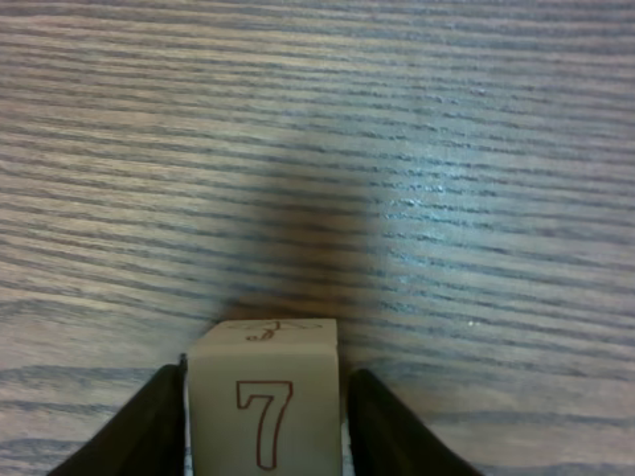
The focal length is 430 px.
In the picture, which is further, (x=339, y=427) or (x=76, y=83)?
(x=76, y=83)

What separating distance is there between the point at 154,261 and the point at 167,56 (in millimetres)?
57

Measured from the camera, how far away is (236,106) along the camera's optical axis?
114mm

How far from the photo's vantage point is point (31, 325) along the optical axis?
11.5 cm

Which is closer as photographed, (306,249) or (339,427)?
(339,427)

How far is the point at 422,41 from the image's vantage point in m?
0.112

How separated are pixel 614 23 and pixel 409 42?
0.049m

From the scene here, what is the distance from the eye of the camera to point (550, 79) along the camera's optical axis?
0.365 feet

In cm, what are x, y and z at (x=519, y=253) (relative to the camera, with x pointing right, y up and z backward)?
(4.9, -0.4, -11.1)

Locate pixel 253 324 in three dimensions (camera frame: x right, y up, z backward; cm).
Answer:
(-1.6, -2.1, -10.5)

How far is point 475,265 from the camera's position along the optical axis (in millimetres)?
111

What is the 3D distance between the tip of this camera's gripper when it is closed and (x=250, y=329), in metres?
0.015

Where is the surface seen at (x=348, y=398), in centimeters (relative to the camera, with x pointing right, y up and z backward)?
(0.7, -3.6, -9.7)

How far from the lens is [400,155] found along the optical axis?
0.112m

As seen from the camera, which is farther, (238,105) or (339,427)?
(238,105)

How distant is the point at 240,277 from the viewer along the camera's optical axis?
0.113m

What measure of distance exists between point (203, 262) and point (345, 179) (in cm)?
4.4

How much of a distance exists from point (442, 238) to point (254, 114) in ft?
0.192

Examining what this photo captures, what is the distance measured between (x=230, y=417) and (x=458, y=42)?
10.3 centimetres

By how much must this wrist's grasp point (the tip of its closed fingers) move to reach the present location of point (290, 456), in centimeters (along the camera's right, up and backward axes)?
(0.4, -0.5, 1.7)

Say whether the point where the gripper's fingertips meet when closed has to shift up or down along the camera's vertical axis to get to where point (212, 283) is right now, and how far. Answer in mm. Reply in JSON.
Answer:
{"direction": "up", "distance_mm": 22}

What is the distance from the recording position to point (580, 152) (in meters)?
0.111

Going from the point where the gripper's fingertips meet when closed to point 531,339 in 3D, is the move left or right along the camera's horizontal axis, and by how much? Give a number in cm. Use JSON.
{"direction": "right", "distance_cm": 6.1}

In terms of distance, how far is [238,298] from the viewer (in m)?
0.113
